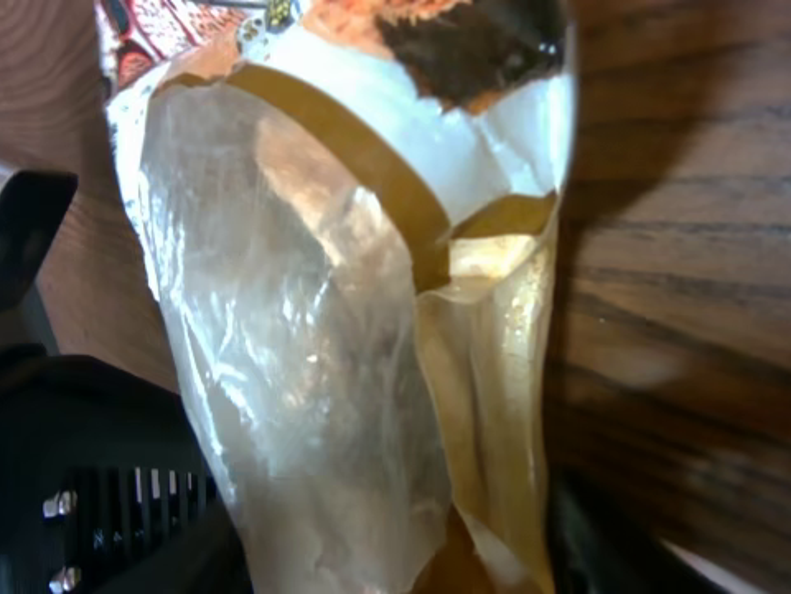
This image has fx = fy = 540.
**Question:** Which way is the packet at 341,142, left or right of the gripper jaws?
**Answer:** left

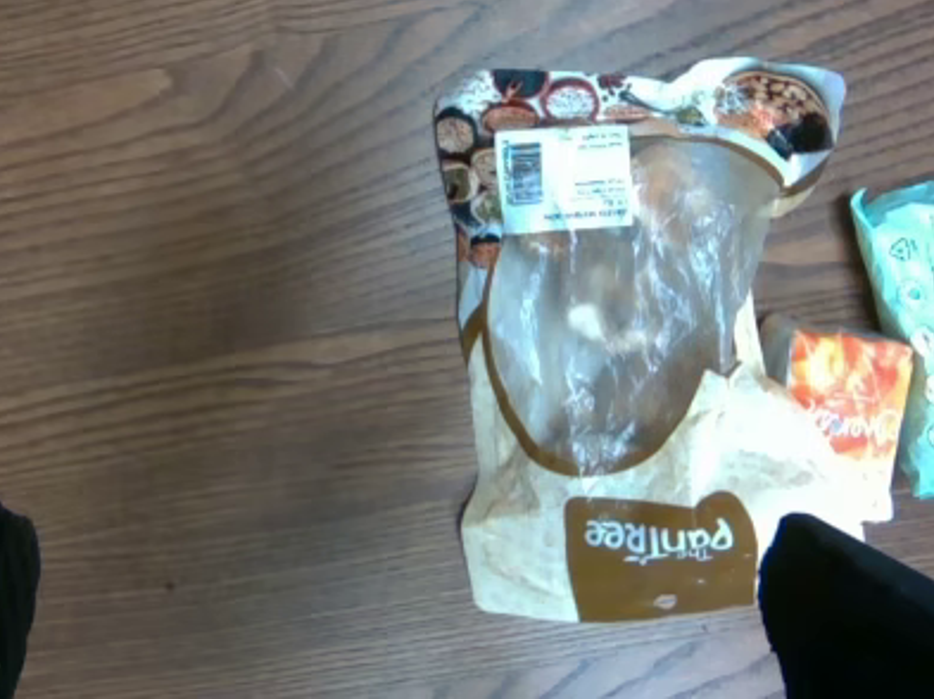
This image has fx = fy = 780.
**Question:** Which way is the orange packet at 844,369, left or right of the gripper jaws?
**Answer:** right

